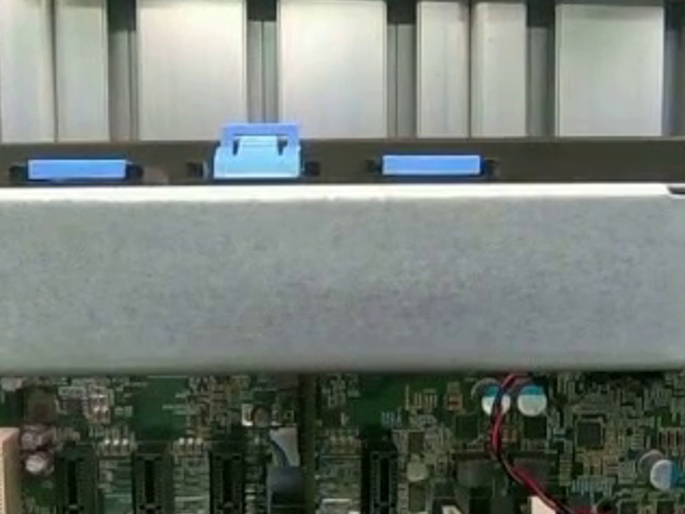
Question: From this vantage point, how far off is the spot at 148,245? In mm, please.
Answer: It's 75 millimeters away.

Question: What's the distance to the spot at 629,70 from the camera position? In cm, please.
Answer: The depth is 25.1 centimeters.

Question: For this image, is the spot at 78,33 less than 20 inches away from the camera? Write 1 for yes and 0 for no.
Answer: 1

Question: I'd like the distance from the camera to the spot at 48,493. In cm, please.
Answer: Around 22.4 centimeters.

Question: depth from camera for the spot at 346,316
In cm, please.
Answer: 7.6 centimeters, roughly.

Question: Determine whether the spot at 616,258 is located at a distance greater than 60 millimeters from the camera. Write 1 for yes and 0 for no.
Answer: 1

